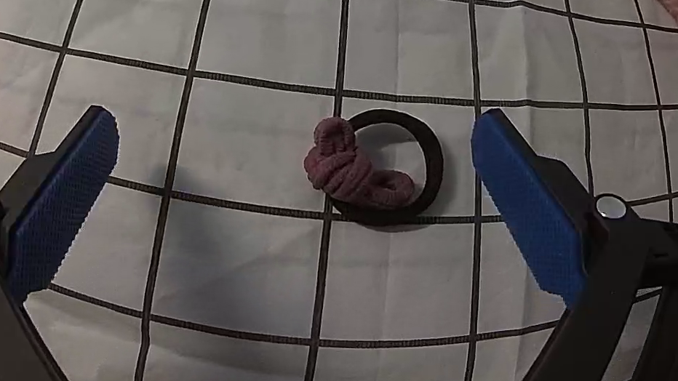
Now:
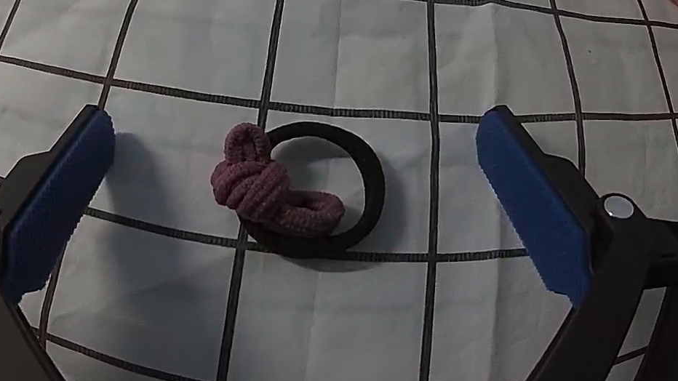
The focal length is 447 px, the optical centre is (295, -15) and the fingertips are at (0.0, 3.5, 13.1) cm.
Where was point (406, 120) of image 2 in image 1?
[456, 106]
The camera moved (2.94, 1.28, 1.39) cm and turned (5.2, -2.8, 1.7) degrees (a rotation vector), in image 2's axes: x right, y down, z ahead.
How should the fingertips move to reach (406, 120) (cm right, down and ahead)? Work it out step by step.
In image 1: (456, 106)
Lens distortion: too large to triangulate
Depth by eye ≈ 11.2 cm
Right of the camera ≈ 2.9 cm
Down from the camera ≈ 3.6 cm
From the fingertips = (right, down, depth) − fingertips = (2.9, 3.6, 11.2) − (0.0, 3.5, 13.1) = (2.9, 0.1, -1.9) cm
Between the fingers? maybe
